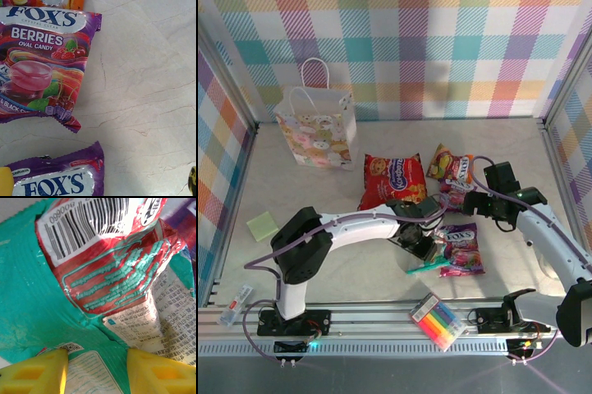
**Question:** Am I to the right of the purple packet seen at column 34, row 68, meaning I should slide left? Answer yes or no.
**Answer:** yes

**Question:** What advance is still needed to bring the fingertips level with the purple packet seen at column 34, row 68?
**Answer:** 4.4 in

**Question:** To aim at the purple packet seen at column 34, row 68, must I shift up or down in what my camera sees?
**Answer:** up

